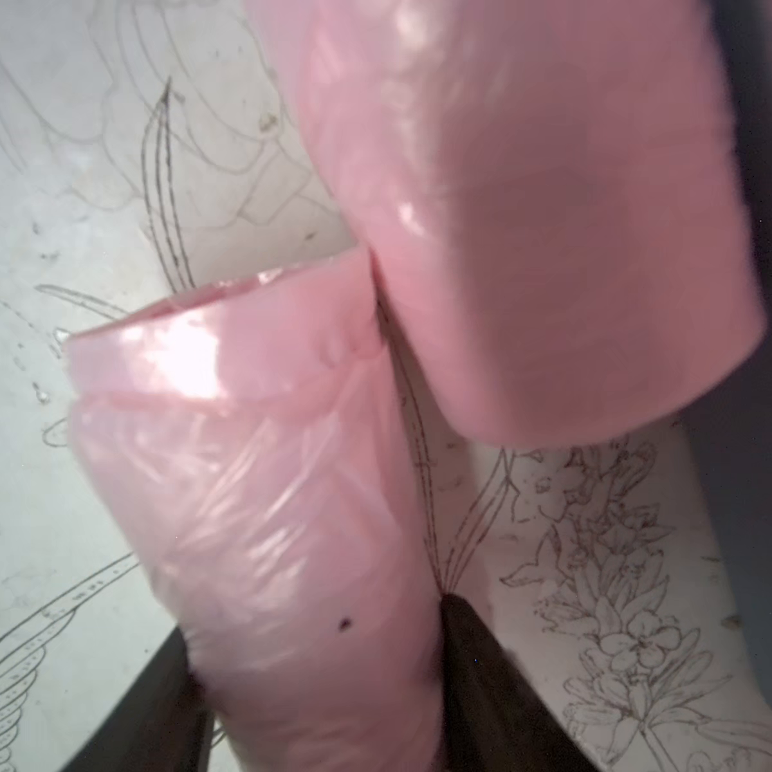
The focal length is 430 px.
Q1. whats the distance to the roll seen at (x=517, y=135) from the gripper fingers
A1. 9.2 cm.

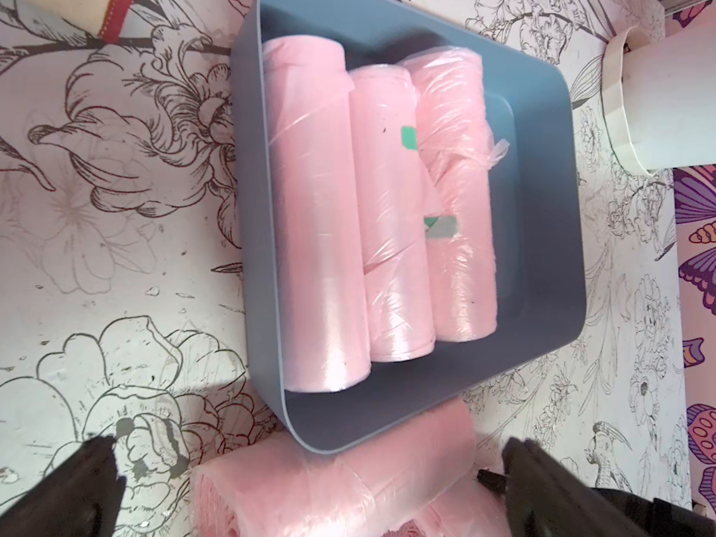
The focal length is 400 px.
Q2. whats the distance to the pink roll seen at (x=291, y=509) from the gripper fingers
A2. 6.2 cm.

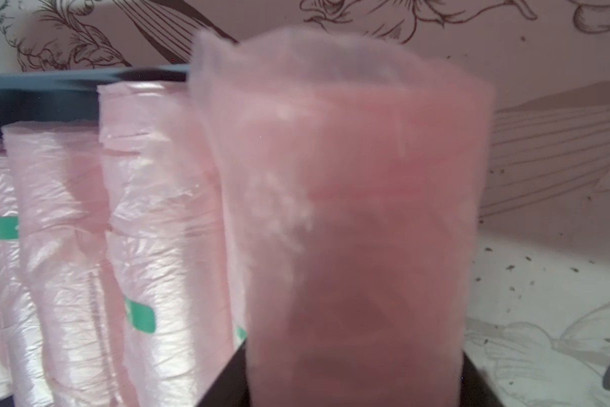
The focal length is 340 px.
Q3. whats the distance to the green sticker seen at (x=3, y=225) from the gripper fingers
A3. 16.7 cm.

